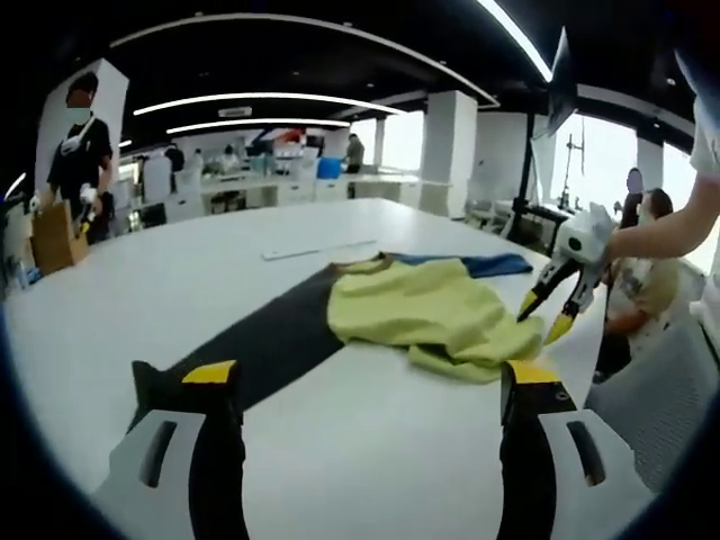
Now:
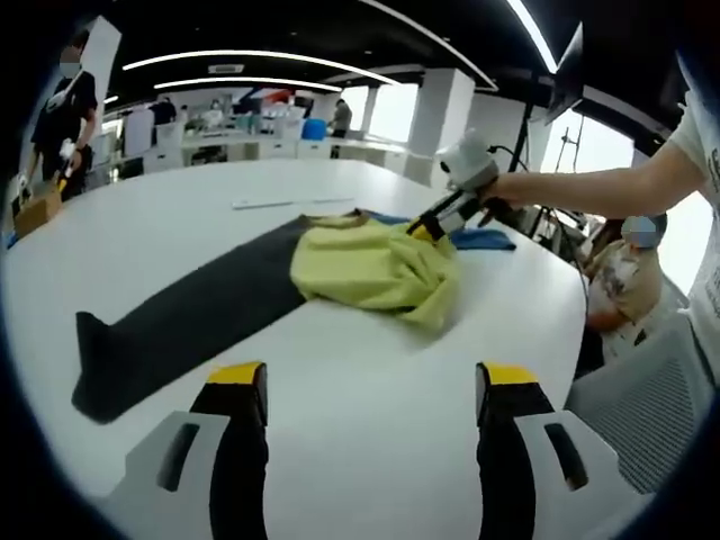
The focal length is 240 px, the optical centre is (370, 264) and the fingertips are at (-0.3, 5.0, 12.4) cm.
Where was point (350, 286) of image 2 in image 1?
[382, 327]
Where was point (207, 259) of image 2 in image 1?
[247, 312]
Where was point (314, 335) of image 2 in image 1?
[353, 375]
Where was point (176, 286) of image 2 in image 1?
[220, 337]
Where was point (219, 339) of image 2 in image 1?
[267, 383]
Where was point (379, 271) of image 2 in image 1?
[408, 310]
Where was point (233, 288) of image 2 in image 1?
[275, 338]
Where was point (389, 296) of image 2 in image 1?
[420, 334]
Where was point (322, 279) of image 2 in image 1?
[356, 323]
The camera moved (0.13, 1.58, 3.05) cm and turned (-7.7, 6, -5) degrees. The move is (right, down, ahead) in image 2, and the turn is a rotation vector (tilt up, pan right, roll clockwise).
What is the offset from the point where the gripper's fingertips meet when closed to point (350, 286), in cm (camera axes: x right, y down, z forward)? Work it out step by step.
Same point in image 1: (382, 327)
Lens distortion: small
With the camera's turn undone = (382, 327) rotated by (7.7, -6, 5) degrees = (353, 293)
Parallax in y = 293 - 286 = 7 px, too small to triangulate
Depth ≈ 24.8 cm
Right of the camera = (x - centre x) × depth / focal length = (350 - 370) × 24.8 / 240 = -2.1 cm
Down from the camera = (y - centre y) × depth / focal length = (286 - 264) × 24.8 / 240 = 2.3 cm
Offset = (right, down, depth) - fingertips = (-2.1, 2.3, 24.8) - (-0.3, 5.0, 12.4) = (-1.8, -2.7, 12.4) cm
Between the fingers? no
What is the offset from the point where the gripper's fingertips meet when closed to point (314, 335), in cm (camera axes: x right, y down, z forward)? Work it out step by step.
Same point in image 1: (353, 375)
Lens distortion: small
With the camera's turn undone = (353, 375) rotated by (7.7, -6, 5) degrees = (321, 336)
Parallax in x = 321 - 314 = 7 px, too small to triangulate
Depth ≈ 20.7 cm
Right of the camera ≈ -5.1 cm
Down from the camera ≈ 6.5 cm
Offset = (right, down, depth) - fingertips = (-5.1, 6.5, 20.7) - (-0.3, 5.0, 12.4) = (-4.8, 1.5, 8.3) cm
Between the fingers? no
